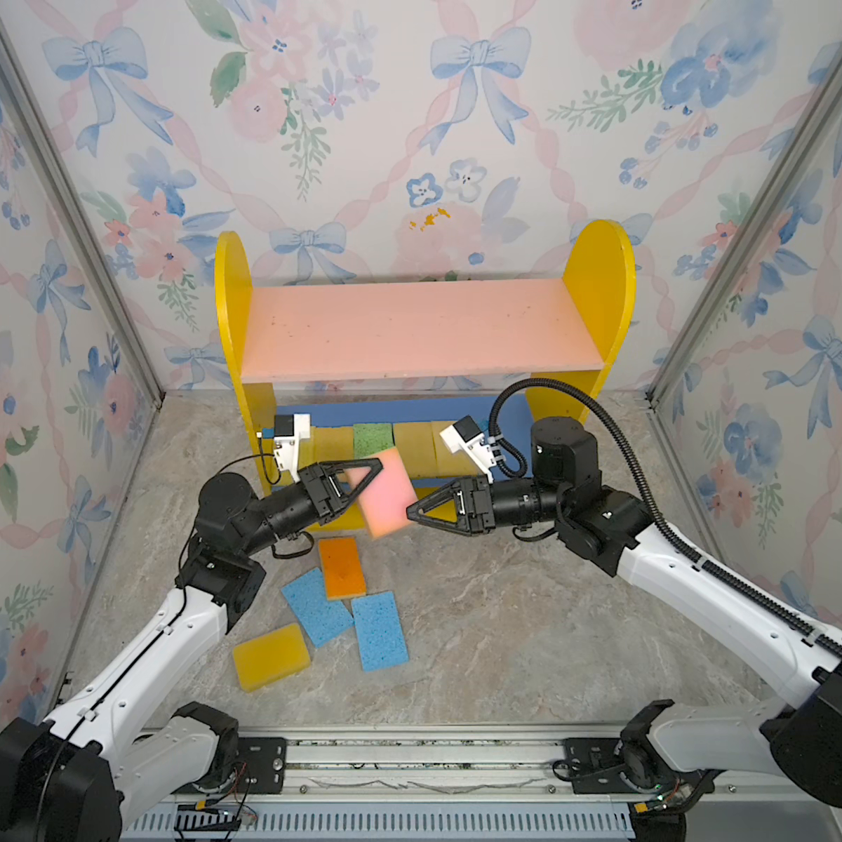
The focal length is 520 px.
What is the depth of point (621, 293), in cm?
64.5
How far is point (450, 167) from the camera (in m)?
0.887
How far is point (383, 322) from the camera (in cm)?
75.9
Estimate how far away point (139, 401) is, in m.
1.215
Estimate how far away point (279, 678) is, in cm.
83.2
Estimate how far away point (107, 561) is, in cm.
101.5
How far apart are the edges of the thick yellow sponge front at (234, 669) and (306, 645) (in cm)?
11.7
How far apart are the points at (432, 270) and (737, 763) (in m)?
0.873
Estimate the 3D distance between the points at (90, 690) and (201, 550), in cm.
18.8
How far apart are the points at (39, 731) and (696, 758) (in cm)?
66.7
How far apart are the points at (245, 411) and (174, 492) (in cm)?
41.9
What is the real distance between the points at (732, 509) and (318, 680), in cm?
84.4
